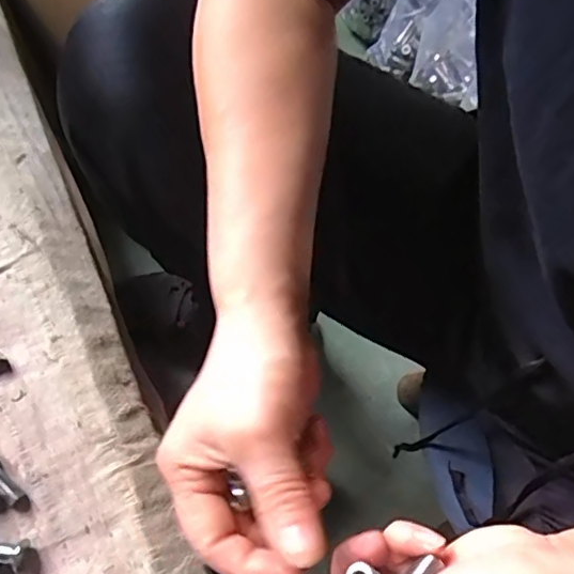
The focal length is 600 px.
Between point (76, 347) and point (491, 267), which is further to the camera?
point (76, 347)

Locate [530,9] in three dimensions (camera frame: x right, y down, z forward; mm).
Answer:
(87, -99, 232)

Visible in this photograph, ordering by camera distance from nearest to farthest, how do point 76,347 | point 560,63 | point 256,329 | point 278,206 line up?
point 560,63 → point 256,329 → point 278,206 → point 76,347

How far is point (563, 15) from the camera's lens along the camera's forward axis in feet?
0.713

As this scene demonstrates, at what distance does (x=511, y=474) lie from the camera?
1.440ft

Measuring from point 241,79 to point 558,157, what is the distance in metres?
0.146

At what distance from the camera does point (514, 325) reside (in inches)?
13.89

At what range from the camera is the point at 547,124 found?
0.229 metres

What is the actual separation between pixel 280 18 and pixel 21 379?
0.266 m

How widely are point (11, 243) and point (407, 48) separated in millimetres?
566

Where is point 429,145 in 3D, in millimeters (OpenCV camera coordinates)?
(95, -93, 420)

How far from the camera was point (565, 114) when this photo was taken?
0.727 ft

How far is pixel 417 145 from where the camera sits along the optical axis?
16.49 inches

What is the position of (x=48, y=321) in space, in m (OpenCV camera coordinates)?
(-0.162, 0.024, 0.406)

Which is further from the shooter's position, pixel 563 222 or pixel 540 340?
pixel 540 340

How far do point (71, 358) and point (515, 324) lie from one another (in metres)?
0.280

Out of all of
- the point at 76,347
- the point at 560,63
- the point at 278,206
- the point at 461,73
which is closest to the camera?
the point at 560,63

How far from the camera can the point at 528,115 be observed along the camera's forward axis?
239 mm

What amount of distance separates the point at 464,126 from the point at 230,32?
18.9 centimetres

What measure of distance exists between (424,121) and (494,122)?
0.125 meters

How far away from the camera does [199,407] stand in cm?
25.3

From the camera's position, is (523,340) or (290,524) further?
(523,340)

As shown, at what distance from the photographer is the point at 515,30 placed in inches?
9.53
